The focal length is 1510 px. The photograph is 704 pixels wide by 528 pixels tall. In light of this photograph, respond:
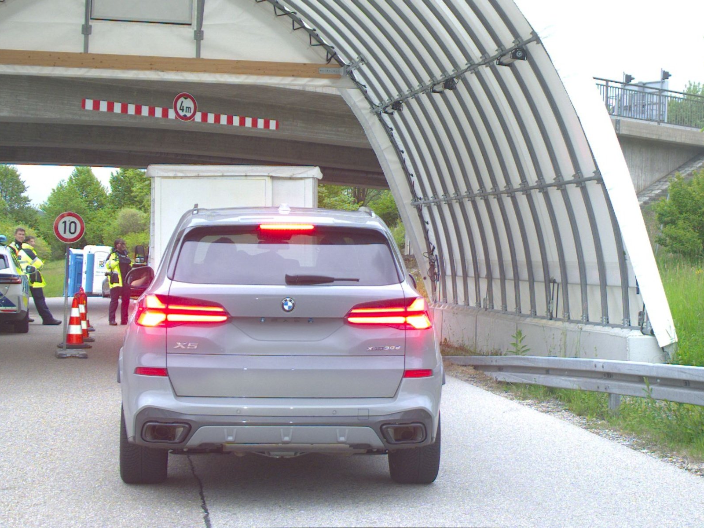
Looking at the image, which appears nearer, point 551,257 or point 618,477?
point 618,477

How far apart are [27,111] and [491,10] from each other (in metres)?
20.3

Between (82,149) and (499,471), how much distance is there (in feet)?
131

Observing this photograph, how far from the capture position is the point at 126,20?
84.7 feet

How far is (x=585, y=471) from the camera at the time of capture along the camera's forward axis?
1033 centimetres

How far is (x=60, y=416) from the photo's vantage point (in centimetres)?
1317

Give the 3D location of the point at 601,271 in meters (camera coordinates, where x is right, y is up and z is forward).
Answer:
(3.16, -0.10, 19.06)

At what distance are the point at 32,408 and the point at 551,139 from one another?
8.38 meters

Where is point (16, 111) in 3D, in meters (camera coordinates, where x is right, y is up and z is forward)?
(-8.07, 3.65, 36.38)

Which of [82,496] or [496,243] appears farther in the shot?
[496,243]

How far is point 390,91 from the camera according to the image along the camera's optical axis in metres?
25.8

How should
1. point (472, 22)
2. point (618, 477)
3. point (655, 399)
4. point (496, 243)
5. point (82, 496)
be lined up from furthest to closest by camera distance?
point (496, 243)
point (472, 22)
point (655, 399)
point (618, 477)
point (82, 496)

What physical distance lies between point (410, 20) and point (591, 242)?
16.2ft

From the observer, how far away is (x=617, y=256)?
18319 mm

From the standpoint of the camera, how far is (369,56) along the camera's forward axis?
25.5 metres

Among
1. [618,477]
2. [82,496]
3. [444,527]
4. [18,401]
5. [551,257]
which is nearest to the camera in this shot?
[444,527]

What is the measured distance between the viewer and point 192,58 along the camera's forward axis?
25953 millimetres

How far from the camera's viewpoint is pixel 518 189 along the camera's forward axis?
21.5m

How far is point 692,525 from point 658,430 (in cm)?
442

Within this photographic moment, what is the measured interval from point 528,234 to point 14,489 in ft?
43.9

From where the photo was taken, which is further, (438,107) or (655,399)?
(438,107)

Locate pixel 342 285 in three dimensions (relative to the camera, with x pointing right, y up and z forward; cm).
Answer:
(-5, -13, 865)

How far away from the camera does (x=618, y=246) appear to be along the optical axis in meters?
18.3
